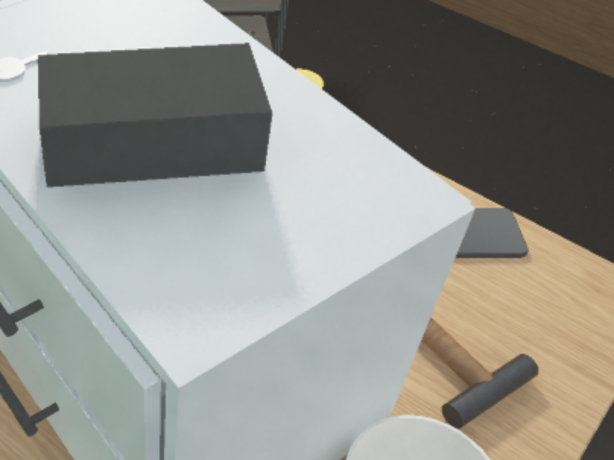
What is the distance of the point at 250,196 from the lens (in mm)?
584

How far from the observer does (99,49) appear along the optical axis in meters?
0.682

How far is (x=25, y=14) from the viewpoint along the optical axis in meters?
0.705

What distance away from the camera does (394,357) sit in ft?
2.302

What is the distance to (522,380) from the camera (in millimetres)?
867

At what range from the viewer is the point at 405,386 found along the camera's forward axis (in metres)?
0.865

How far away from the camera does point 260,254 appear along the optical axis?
1.797 feet
